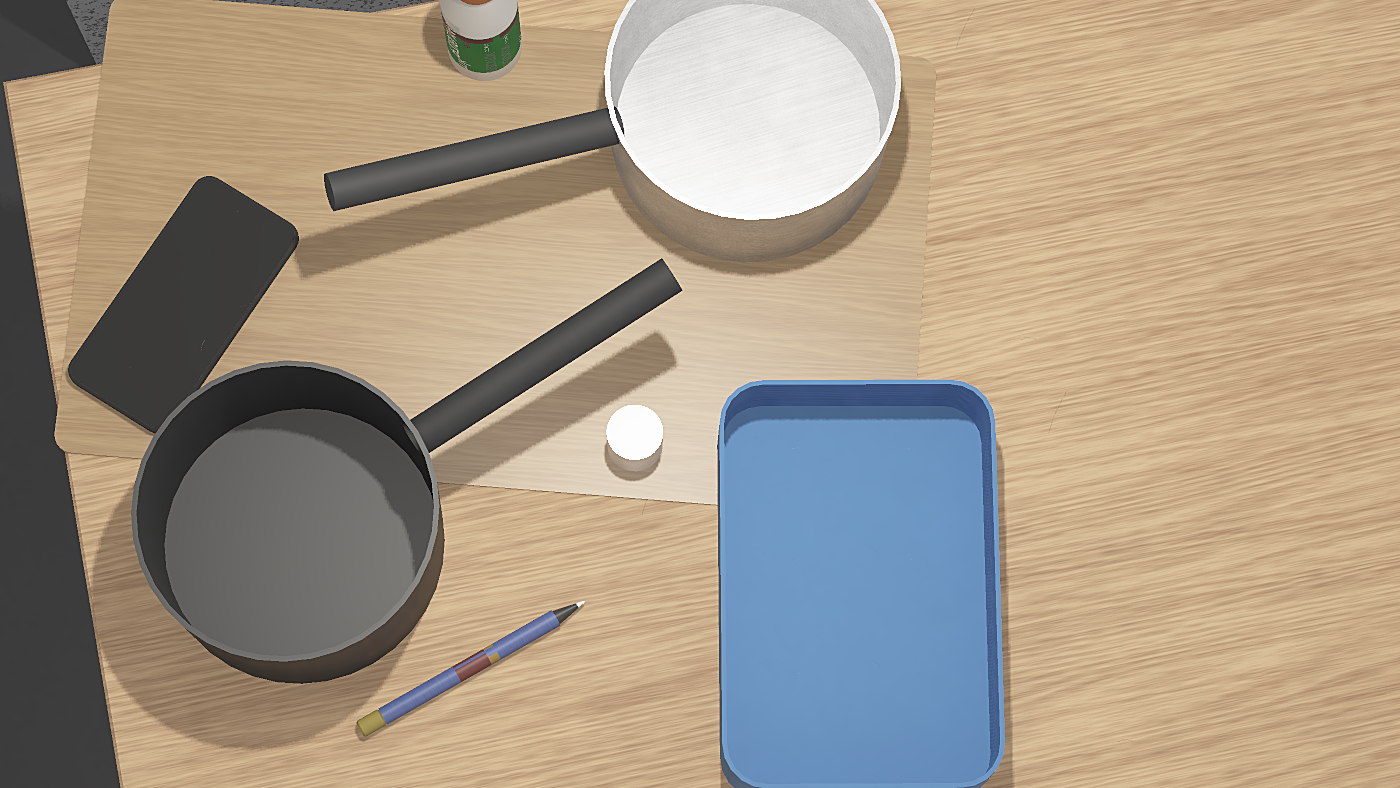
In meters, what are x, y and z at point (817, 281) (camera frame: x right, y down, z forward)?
(0.070, -0.067, 1.930)

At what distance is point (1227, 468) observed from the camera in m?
1.909

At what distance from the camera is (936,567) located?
6.191ft

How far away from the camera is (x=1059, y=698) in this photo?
6.149 ft

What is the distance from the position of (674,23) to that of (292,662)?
462 mm

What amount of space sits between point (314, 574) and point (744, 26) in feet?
1.378

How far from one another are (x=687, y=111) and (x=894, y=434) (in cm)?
23.3

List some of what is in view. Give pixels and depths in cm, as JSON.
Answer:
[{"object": "cylinder", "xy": [634, 437], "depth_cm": 187.4}, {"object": "pot", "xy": [323, 499], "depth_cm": 188.9}]

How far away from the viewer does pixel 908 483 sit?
189.9 cm

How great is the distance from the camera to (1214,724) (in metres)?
1.872

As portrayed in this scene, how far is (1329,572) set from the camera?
6.217ft

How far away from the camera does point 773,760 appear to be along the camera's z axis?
185.8 cm

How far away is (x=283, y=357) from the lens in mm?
1913

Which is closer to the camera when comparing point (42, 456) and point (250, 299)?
point (250, 299)

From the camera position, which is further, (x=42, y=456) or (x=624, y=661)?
(x=42, y=456)

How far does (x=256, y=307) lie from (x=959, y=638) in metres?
0.457

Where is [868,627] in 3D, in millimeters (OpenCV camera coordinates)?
(97, 135, 1878)
